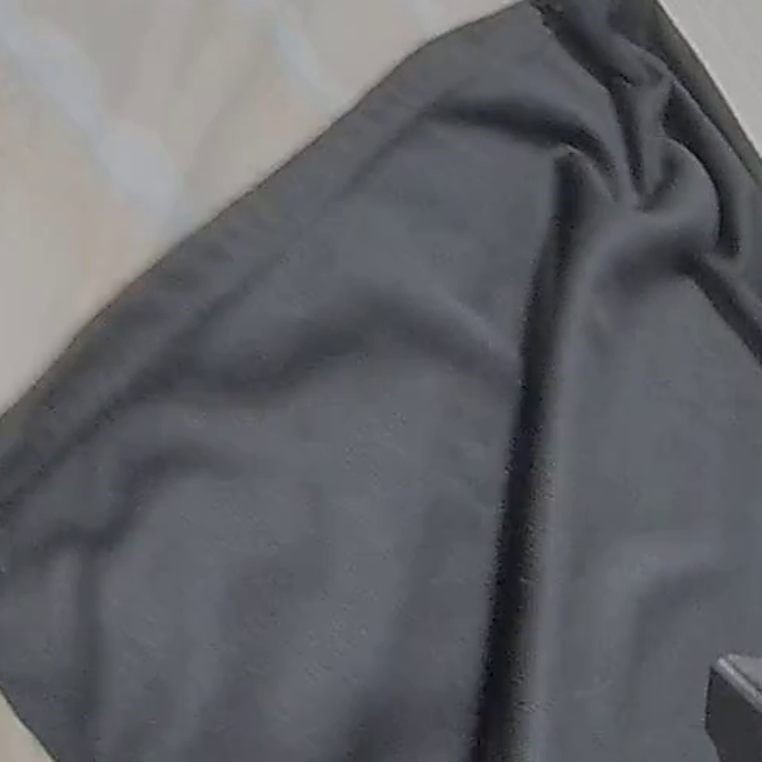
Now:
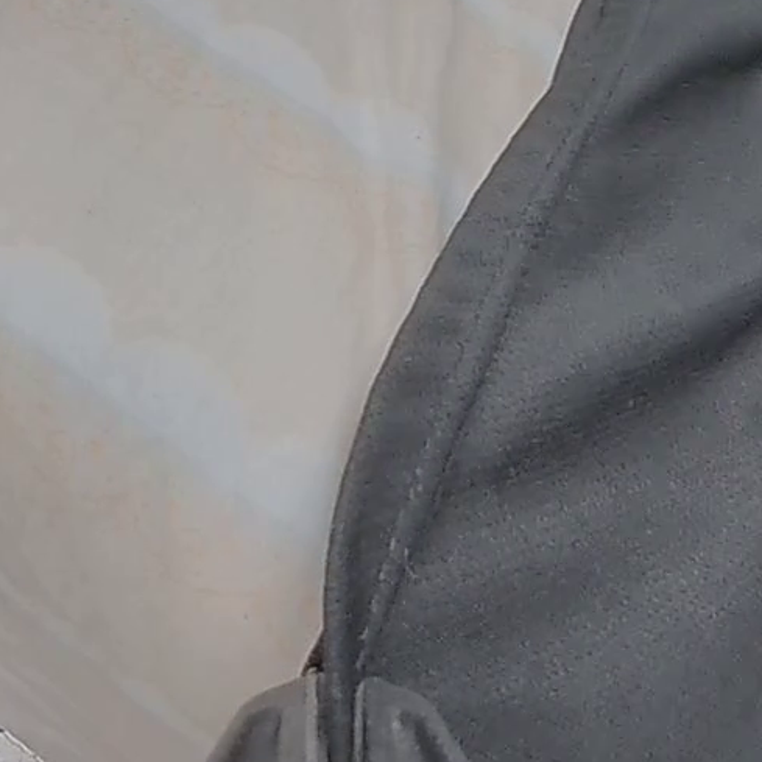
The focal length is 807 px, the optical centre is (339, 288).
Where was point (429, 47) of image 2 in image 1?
[218, 87]
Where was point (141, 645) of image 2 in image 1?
out of view
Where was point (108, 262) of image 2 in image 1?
out of view
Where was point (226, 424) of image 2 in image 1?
out of view
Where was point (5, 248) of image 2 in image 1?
out of view
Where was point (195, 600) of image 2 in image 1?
out of view
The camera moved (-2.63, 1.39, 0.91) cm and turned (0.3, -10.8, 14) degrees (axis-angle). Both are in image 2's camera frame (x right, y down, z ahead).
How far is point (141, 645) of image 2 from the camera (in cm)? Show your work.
Same point in image 1: out of view, so can't triangulate
Estimated depth ≈ 14.5 cm
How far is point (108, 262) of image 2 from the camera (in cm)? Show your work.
Same point in image 1: out of view, so can't triangulate
Estimated depth ≈ 14.2 cm
